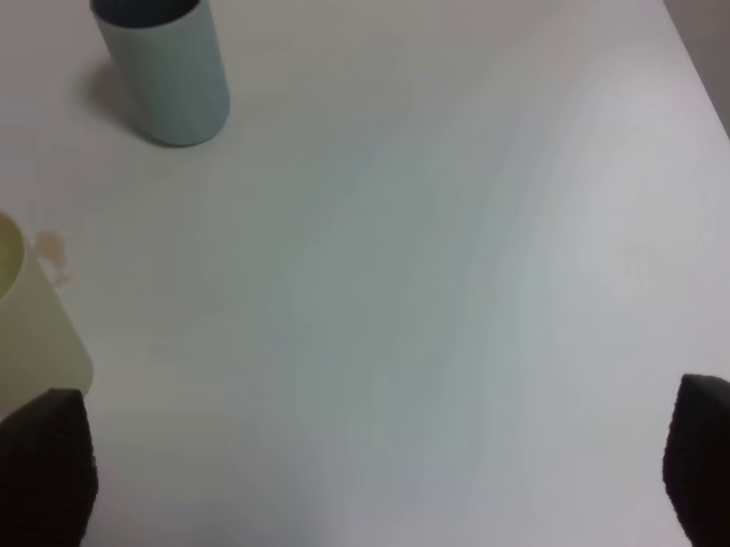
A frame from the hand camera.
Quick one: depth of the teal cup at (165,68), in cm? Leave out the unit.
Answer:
40.7
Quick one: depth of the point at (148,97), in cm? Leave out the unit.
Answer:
42.7
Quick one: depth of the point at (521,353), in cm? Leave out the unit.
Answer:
37.0
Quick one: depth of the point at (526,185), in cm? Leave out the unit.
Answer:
44.6
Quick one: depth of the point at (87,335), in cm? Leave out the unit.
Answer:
38.3
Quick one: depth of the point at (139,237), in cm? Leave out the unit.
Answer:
42.5
